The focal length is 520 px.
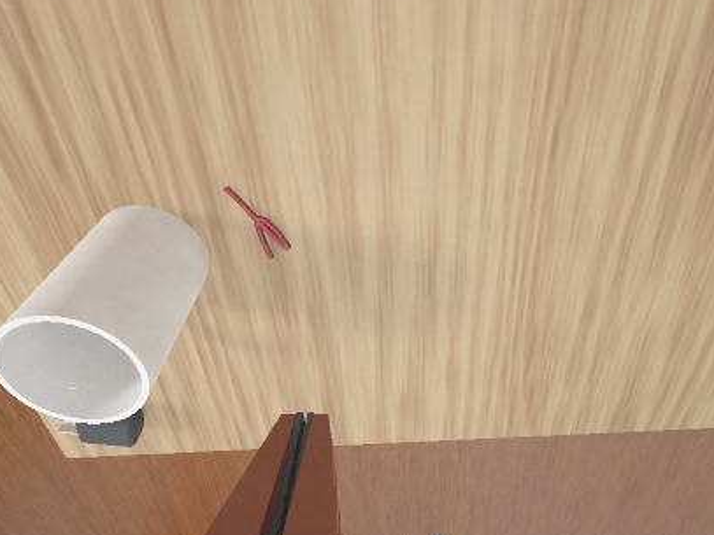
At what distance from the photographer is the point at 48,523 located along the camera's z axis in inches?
79.63

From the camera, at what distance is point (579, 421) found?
423mm

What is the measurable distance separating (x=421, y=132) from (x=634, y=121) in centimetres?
12.2

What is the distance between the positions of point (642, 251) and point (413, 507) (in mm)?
1847

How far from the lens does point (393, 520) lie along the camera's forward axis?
6.472ft

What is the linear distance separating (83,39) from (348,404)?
291 mm

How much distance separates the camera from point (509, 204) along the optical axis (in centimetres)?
32.1

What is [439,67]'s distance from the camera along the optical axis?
0.926ft

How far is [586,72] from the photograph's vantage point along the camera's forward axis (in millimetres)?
278

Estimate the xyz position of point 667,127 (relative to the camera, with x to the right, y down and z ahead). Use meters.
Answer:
(0.180, -0.081, 0.290)

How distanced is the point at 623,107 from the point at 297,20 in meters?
0.182

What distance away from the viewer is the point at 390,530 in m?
2.013

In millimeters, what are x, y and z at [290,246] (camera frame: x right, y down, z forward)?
(-41, -13, 341)

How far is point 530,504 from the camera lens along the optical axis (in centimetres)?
189.9
